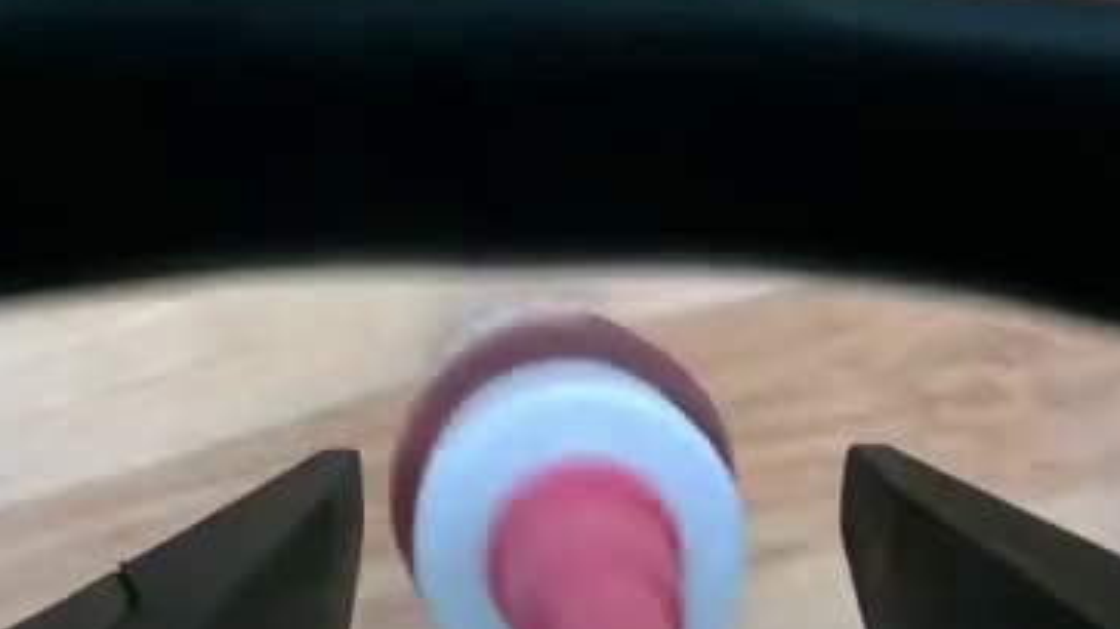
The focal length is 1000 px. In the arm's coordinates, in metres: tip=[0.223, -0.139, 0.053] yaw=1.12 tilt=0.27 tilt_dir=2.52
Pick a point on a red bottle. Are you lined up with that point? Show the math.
Red bottle: at (566, 510)
Where the gripper would land: (611, 498)
Gap right in the picture ≈ -0.008 m
Gap up in the picture ≈ 0.004 m
Picture right, in the arm's axes = (cos(yaw), sin(yaw)) = (cos(1.12), sin(1.12)) = (0.436, 0.900)
Picture up, in the arm's axes = (-sin(yaw), cos(yaw)) = (-0.900, 0.436)
Move = gap right * picture right + gap up * picture up = -0.008 * (0.436, 0.900) + 0.004 * (-0.900, 0.436) = (-0.007, -0.005) m
New position = tip + move = (0.223, -0.139) + (-0.007, -0.005) = (0.216, -0.144) m
Length of the move = sqrt((-0.007)^2 + (-0.005)^2) = 0.009 m
Lined up (within 0.02 m)? 0.009 < 0.02, so yes
